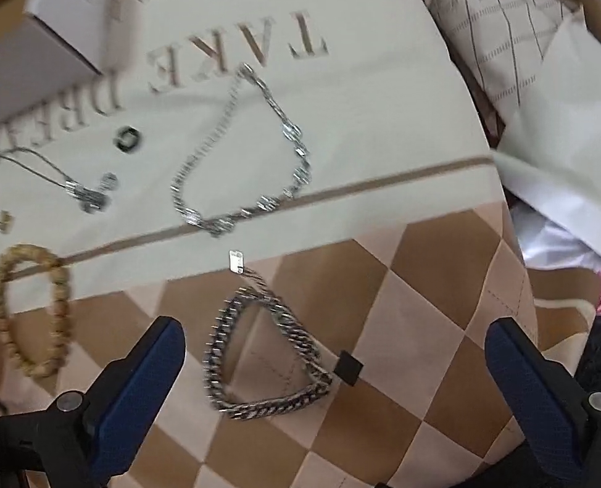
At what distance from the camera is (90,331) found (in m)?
0.185

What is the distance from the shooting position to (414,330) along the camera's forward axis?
0.177m

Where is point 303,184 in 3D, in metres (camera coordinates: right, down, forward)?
(0.001, -0.028, 0.179)

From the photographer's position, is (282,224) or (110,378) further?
(282,224)

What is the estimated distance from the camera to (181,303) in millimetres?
182

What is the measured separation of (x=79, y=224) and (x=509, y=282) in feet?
0.760

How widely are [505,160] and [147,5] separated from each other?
1.528 feet

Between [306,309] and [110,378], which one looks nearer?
[110,378]

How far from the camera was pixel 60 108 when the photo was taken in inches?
7.33

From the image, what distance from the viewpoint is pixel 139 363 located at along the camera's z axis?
8.6 centimetres

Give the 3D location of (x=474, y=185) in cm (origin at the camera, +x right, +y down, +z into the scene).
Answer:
(8.7, -2.9, 17.5)

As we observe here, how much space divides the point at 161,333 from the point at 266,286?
8.4cm

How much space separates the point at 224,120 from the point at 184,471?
194 millimetres

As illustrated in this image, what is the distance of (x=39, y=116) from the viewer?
18.7 cm

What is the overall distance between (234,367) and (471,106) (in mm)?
182

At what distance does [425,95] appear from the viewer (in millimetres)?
177

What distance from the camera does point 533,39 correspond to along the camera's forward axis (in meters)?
0.408

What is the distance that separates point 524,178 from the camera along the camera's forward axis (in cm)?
44.9

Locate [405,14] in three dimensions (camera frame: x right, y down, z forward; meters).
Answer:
(0.056, -0.127, 0.177)

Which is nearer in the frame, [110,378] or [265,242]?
[110,378]

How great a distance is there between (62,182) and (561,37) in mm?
626
